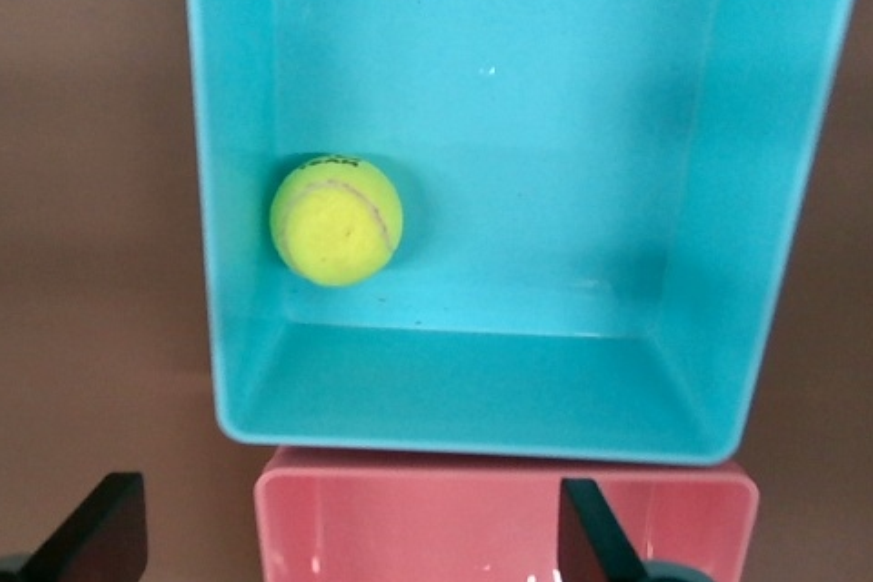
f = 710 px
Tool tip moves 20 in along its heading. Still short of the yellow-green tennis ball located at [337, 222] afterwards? no
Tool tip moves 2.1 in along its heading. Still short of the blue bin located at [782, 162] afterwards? yes
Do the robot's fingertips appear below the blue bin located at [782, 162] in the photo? yes
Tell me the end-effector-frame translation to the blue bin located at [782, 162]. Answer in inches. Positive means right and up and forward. [+6.4, +3.0, +4.8]
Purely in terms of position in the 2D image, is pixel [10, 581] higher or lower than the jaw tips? lower
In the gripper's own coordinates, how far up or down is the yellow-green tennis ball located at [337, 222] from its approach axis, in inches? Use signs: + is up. +1.9
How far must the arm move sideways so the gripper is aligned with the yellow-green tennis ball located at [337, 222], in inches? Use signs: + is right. -0.7
